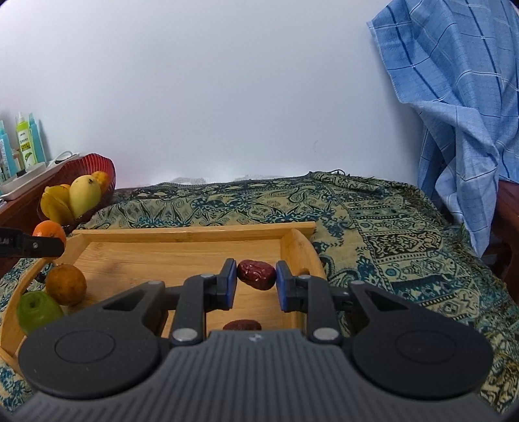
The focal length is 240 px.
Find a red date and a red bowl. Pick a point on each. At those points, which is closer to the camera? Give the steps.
Red date: pixel (258, 274), depth ≈ 12.6 cm
Red bowl: pixel (90, 163), depth ≈ 51.2 cm
Depths: 12.6 < 51.2
Closer to the camera: red date
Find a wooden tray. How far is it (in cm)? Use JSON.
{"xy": [116, 261], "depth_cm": 28.3}
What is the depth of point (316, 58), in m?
0.48
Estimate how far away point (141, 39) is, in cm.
46.5
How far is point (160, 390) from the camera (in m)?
0.04
